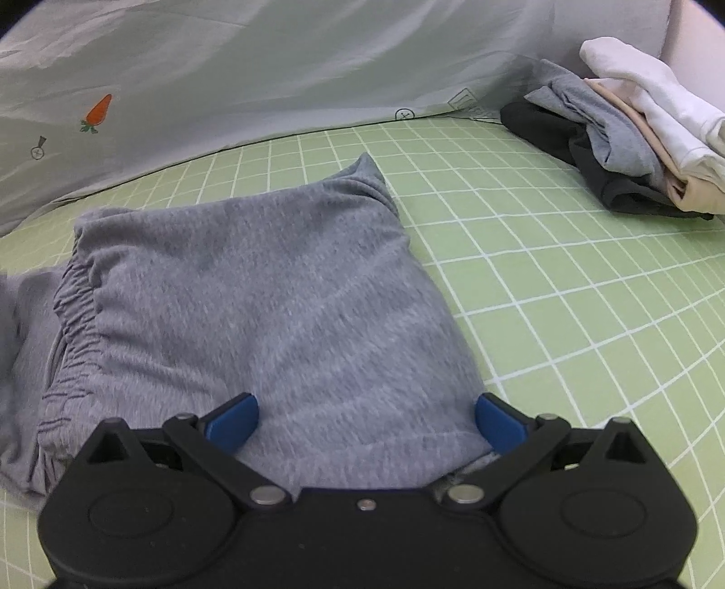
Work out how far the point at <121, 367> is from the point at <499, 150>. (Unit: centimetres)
43.6

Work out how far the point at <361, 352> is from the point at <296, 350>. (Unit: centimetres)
3.2

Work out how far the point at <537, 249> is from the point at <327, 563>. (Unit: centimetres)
25.4

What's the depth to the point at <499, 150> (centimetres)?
36.6

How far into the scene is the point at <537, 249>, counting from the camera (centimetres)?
23.6

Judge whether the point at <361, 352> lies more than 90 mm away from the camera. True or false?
true

